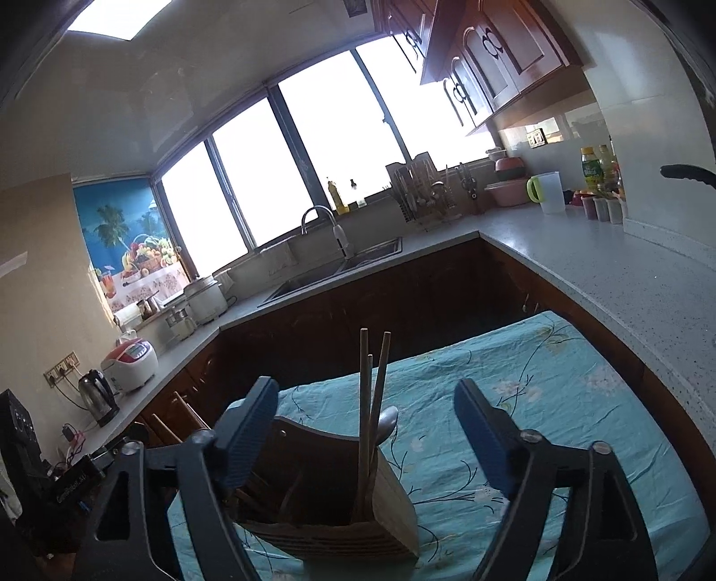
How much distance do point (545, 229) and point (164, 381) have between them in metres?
1.607

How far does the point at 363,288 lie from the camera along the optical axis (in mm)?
1224

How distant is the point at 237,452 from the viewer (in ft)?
0.231

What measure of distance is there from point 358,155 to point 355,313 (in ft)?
3.663

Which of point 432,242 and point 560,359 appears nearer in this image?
point 560,359

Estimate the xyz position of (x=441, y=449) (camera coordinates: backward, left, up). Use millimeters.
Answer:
(-313, -101, -186)

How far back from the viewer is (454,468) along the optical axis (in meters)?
0.277

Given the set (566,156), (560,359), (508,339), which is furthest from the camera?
(566,156)

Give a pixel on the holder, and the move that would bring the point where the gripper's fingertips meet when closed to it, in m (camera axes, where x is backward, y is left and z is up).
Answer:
(340, 490), offset (-0.066, 0.021, -0.120)

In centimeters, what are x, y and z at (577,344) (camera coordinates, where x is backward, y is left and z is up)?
(-34.6, -34.8, -6.2)

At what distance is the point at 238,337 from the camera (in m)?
1.420

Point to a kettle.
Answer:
[95,395]

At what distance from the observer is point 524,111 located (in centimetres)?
88.4

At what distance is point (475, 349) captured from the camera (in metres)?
0.458

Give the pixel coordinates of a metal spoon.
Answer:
[387,421]

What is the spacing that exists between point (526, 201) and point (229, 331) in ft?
5.721

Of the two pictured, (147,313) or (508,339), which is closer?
(508,339)

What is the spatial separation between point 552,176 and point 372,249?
102.3cm

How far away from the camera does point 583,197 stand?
2.067ft

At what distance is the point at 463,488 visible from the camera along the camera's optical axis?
246mm
